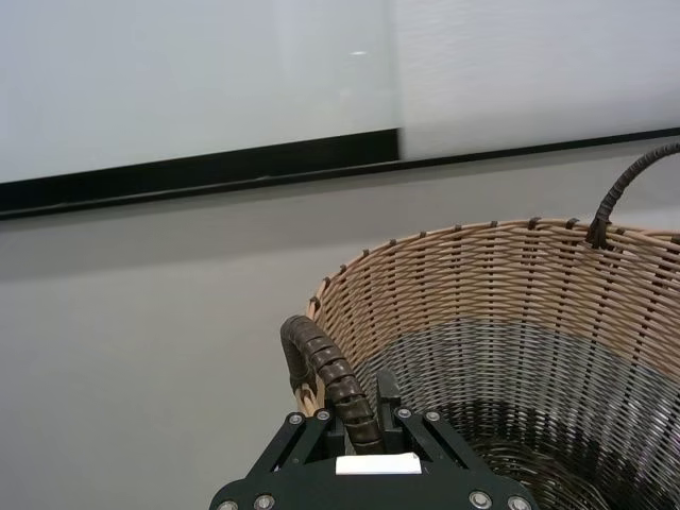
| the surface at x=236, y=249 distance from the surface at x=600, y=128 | 58.6 centimetres |
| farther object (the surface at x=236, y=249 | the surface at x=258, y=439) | The surface at x=258, y=439 |
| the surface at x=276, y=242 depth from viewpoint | 51.8 centimetres |
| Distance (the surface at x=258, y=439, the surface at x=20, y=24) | 54.4 centimetres |
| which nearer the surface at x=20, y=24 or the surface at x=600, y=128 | The surface at x=20, y=24 |
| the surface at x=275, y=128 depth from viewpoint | 44.7 centimetres |
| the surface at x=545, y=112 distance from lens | 59.4 centimetres |
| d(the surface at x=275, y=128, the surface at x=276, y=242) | 14.0 centimetres |
